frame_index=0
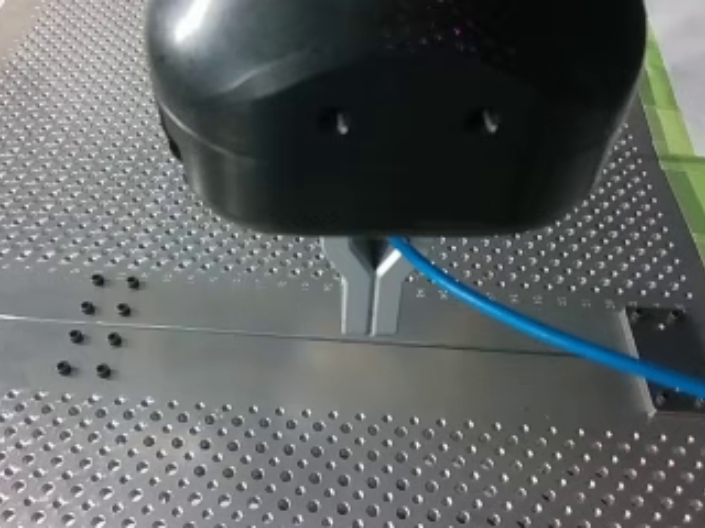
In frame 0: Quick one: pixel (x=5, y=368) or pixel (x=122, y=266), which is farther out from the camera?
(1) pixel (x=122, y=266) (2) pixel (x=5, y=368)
1
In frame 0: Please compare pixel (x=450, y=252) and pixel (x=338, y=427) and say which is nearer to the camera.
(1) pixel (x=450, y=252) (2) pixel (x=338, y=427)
2
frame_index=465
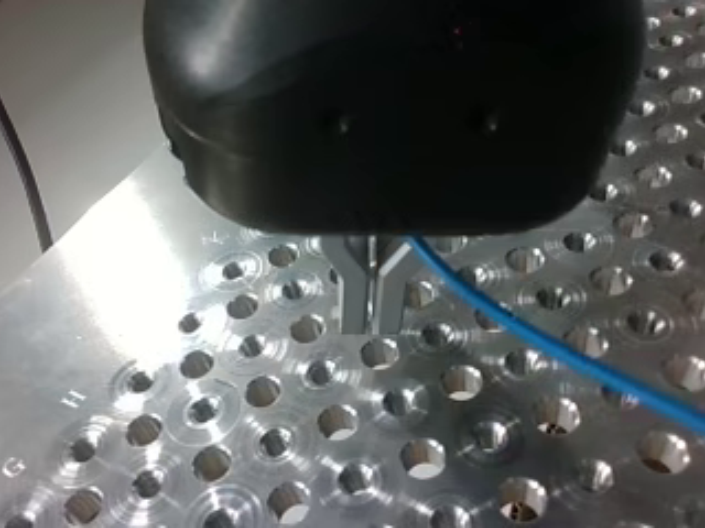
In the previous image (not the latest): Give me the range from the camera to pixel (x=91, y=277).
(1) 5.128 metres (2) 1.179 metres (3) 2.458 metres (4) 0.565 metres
4
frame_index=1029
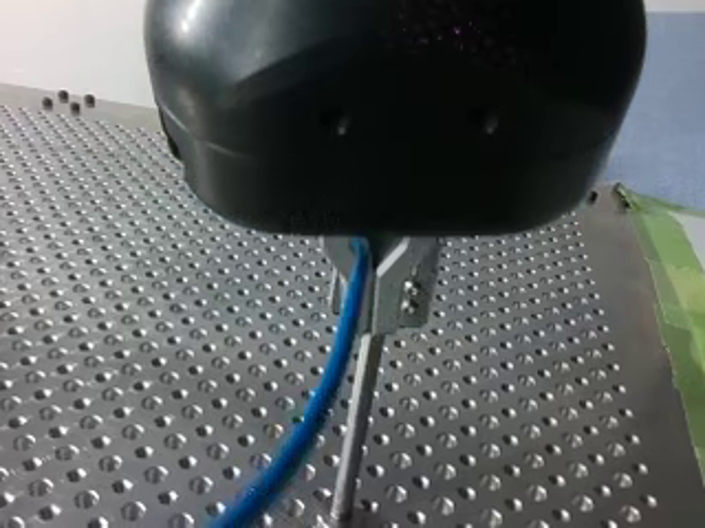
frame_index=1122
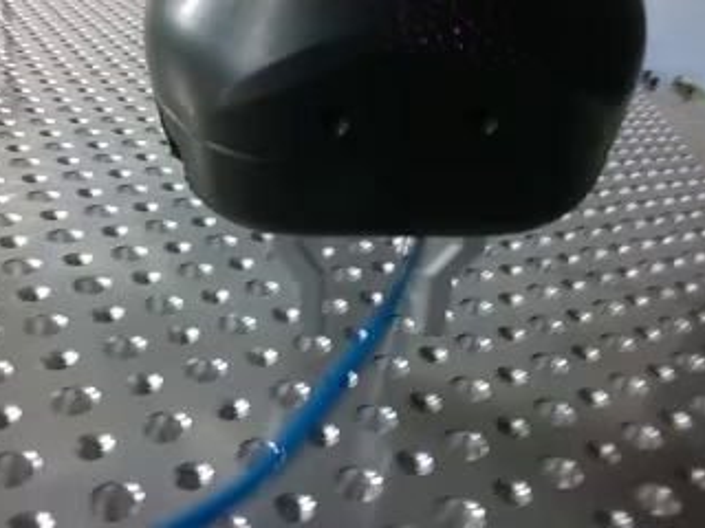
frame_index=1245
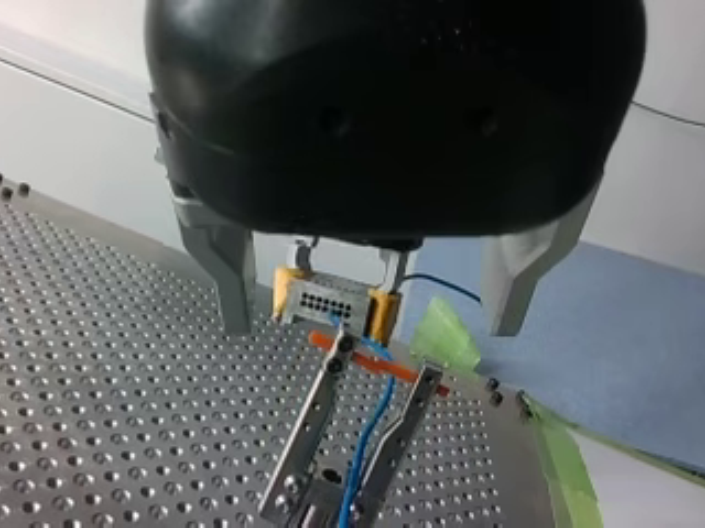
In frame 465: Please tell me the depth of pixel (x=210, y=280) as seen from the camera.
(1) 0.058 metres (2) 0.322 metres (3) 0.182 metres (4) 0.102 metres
3
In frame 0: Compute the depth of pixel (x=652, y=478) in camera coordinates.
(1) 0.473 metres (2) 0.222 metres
1
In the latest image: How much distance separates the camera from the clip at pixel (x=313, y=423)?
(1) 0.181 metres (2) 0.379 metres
1
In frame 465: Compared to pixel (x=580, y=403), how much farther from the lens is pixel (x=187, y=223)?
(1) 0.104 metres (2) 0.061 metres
2
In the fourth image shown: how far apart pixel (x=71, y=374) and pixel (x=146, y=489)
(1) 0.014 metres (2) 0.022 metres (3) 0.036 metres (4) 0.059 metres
3
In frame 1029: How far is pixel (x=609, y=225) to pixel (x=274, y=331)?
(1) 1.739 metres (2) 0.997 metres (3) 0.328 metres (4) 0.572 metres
3
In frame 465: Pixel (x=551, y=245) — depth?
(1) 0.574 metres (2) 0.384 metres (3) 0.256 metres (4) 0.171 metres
4
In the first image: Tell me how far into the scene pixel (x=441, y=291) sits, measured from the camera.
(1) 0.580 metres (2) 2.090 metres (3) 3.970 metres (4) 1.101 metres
1
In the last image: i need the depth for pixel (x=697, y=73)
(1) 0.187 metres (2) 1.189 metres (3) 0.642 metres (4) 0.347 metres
2
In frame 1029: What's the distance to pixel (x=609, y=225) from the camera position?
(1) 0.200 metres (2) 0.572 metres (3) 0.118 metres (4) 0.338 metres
2
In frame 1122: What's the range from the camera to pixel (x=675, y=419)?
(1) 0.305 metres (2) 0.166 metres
2
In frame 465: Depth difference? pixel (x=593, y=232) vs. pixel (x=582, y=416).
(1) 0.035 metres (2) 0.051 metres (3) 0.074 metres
1
